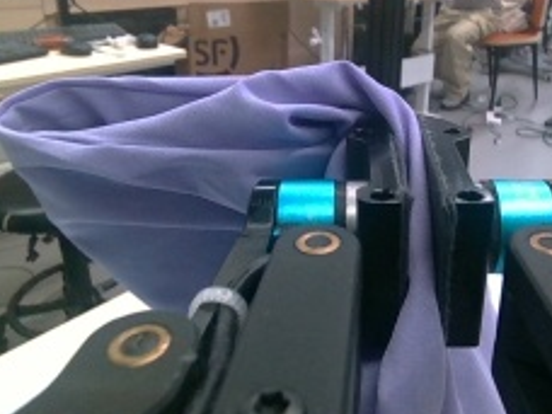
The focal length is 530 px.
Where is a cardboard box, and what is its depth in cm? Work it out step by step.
Pixel: (236, 42)
Opposite edges: (187, 37), (286, 37)
Apparent span = 286 − 187 = 99 px
Physical span ≈ 49.9 cm
Depth = focal length × physical span / apparent span = 530 × 49.9 / 99 = 267.1 cm
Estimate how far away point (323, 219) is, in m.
0.084
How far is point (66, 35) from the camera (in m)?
1.561
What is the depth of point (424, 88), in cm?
295.5
